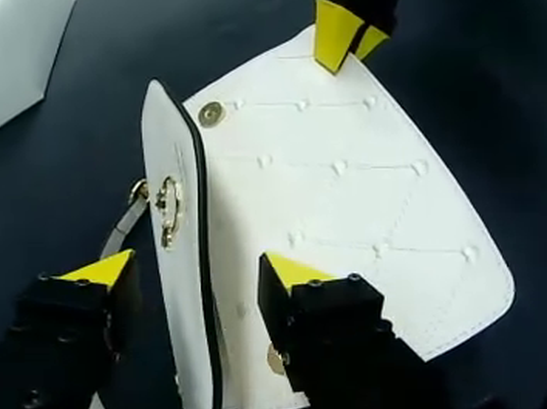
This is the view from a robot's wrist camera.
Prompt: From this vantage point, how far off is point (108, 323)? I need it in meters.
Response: 0.078 meters.

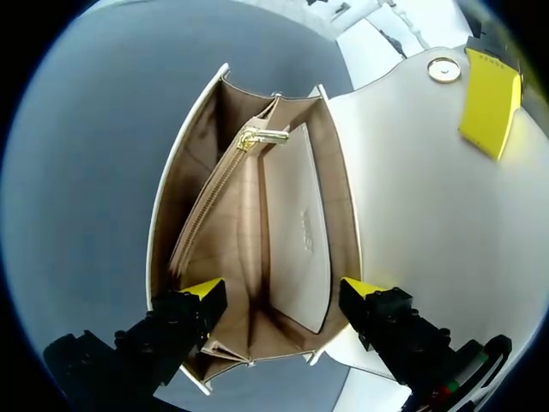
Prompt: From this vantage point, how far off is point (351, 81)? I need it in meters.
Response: 0.356 meters.

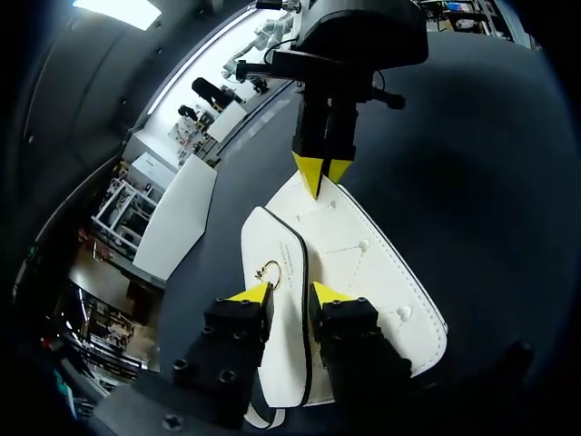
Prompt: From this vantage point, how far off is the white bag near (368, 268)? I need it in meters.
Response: 0.108 meters.

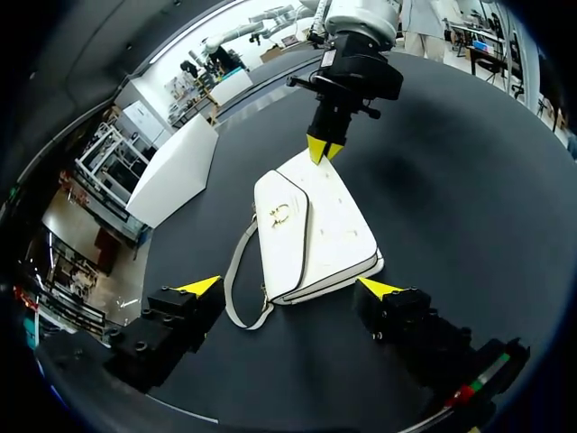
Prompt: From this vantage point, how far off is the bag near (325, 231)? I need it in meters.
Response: 0.207 meters.

